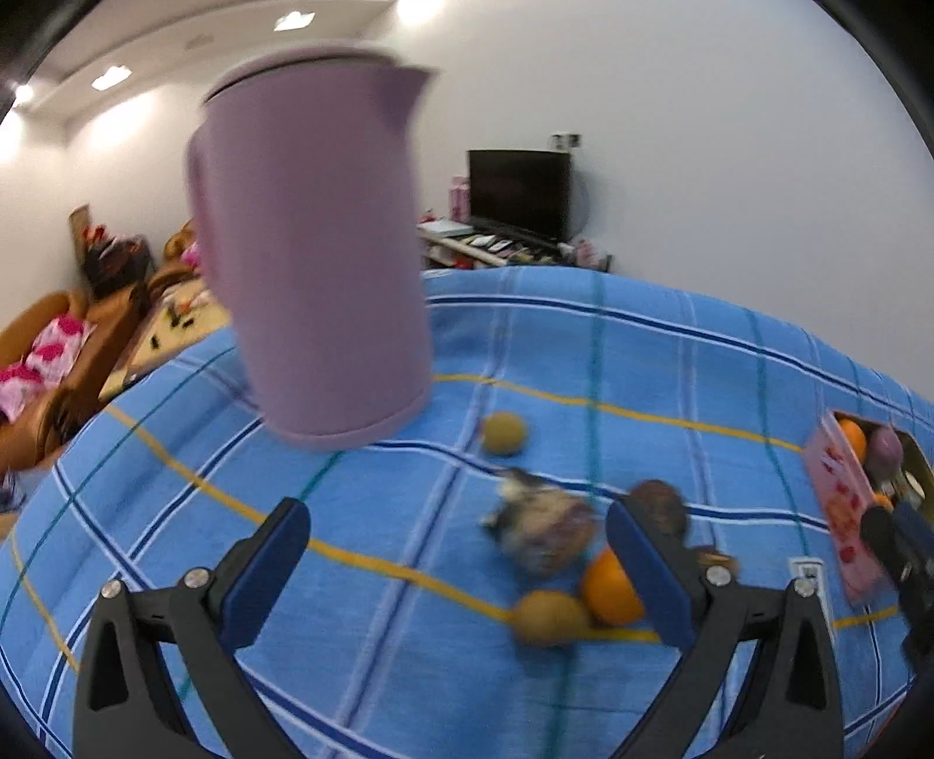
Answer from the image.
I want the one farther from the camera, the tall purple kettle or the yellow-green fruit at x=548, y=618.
the tall purple kettle
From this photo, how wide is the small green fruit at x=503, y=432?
approximately 0.029 m
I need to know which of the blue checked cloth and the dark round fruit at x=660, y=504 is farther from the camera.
the dark round fruit
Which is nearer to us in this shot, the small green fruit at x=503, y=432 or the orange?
the orange
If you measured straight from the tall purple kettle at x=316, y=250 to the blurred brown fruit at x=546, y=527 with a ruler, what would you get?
approximately 0.160 m
